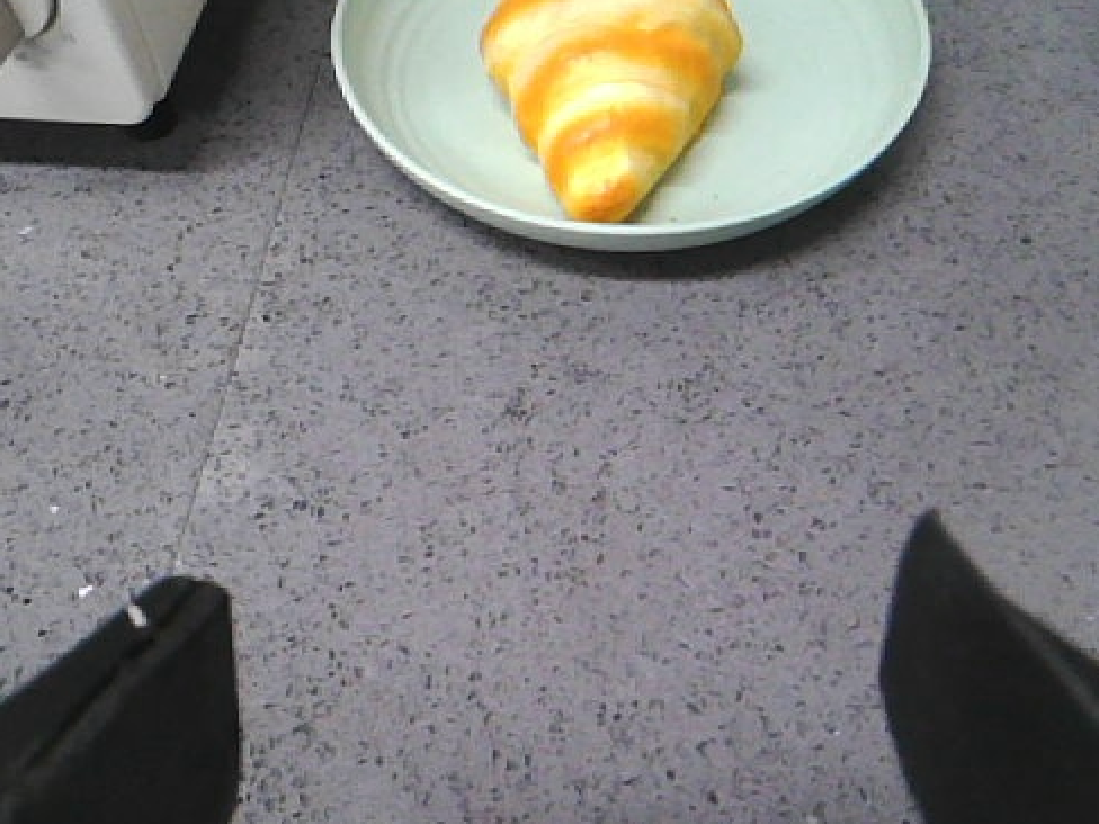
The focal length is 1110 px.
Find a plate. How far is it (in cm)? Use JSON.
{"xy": [825, 84], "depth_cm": 38.1}
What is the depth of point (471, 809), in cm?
24.9
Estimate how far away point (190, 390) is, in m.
0.319
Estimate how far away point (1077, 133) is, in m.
0.374
